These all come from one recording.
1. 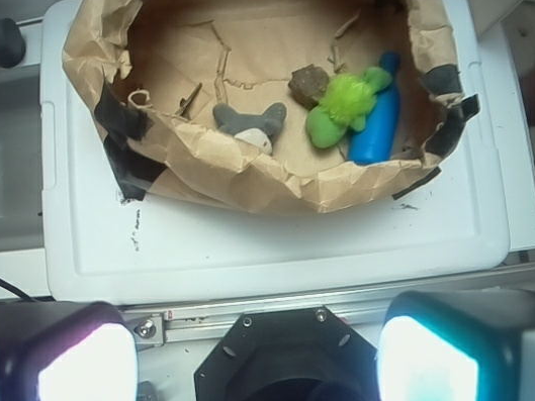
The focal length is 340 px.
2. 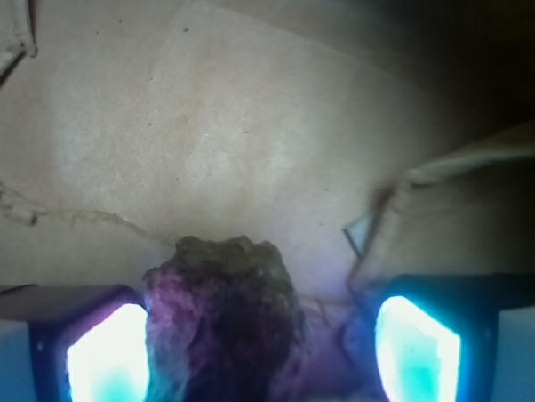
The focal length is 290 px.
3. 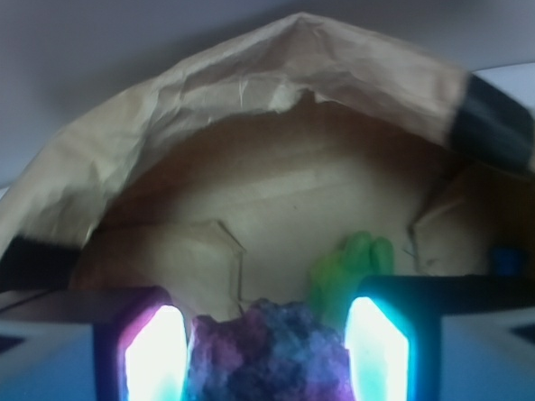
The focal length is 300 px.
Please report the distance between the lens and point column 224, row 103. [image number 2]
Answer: 7.4 centimetres
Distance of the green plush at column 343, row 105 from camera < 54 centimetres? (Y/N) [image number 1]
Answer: Y
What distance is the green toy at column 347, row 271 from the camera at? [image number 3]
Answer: 16.5 centimetres
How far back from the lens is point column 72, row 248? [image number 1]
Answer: 27.8 centimetres
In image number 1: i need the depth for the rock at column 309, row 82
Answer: 28.2 centimetres
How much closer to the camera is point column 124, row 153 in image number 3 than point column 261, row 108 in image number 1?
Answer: 21.3 centimetres
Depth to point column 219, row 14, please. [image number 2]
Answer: 7.3 centimetres
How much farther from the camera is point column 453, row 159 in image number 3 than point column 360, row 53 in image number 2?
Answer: 8.8 centimetres
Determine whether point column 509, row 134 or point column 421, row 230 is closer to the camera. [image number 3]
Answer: point column 509, row 134
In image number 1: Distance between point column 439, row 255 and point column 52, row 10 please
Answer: 43.4 centimetres
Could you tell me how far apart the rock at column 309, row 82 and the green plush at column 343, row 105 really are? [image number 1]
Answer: 4.2 centimetres
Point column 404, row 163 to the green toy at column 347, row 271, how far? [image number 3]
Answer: 6.9 centimetres
